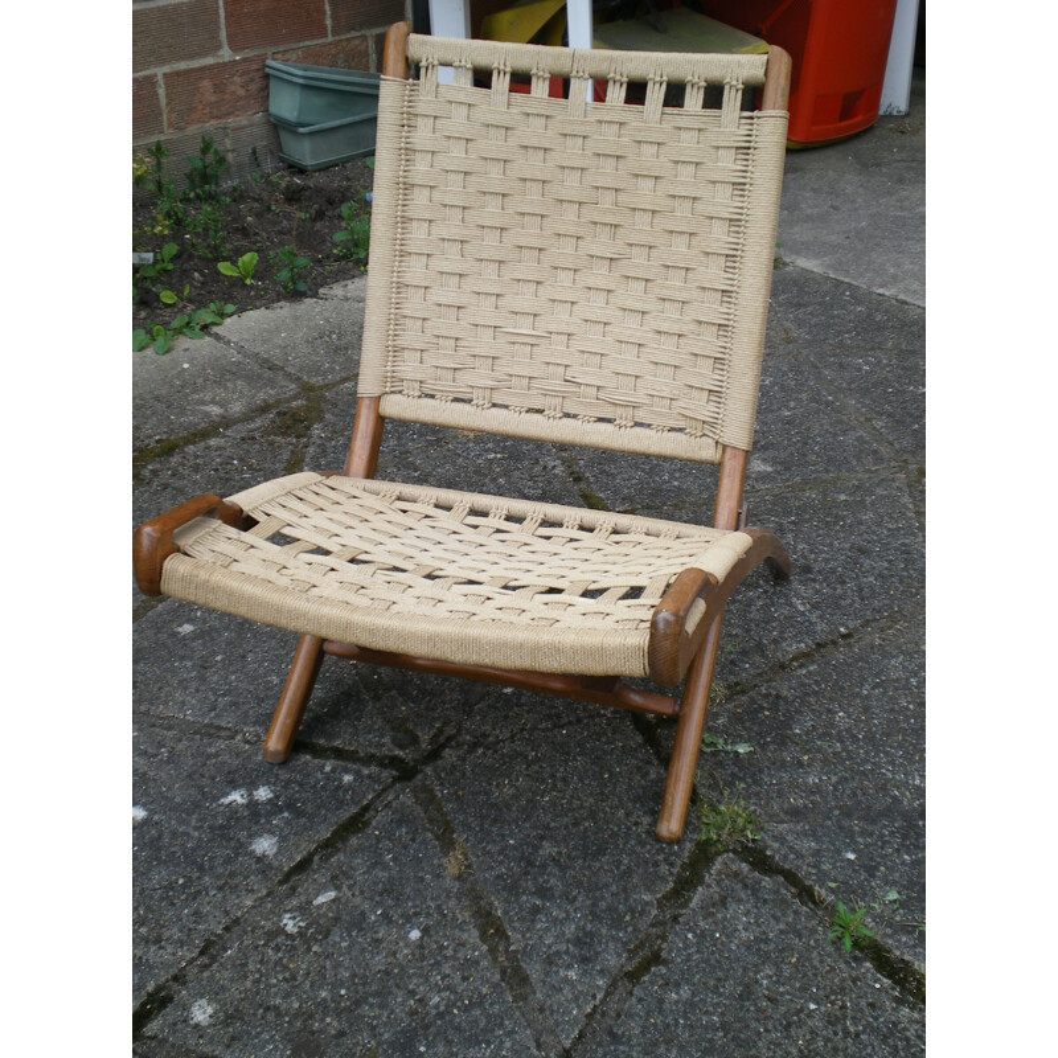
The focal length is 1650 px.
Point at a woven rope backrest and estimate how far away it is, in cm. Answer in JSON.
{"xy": [573, 246], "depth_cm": 187.1}
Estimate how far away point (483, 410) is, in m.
1.896
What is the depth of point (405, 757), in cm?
179.6
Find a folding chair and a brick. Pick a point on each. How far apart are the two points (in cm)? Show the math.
Folding chair: pixel (530, 348), depth ≈ 189.2 cm
Brick: pixel (216, 93), depth ≈ 306.0 cm
Difference in the image plane ≈ 83.5 cm
Depth difference = 306.0 - 189.2 = 116.8 cm
Straight-line distance = √(difference in the image plane² + depth difference²) = √(83.5² + 116.8²) = 143.6 cm
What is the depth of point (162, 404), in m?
2.464
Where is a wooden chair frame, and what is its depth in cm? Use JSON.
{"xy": [597, 691], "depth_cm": 165.2}
